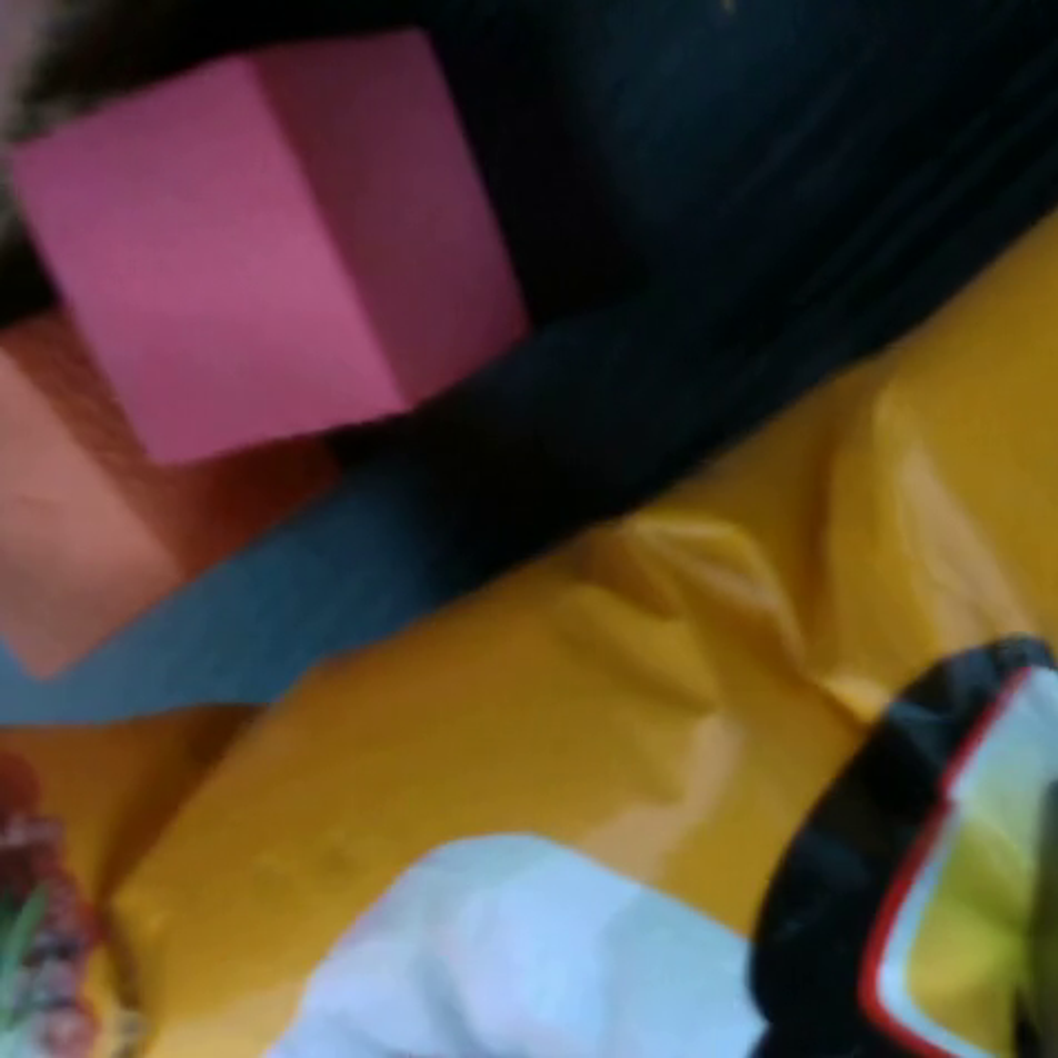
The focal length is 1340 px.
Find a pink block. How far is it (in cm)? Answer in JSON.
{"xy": [270, 236], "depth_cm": 14.2}
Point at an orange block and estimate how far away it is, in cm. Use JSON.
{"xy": [105, 530], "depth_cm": 16.6}
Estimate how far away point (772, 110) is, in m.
0.16
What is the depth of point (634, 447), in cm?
18.4
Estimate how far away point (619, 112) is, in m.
0.17
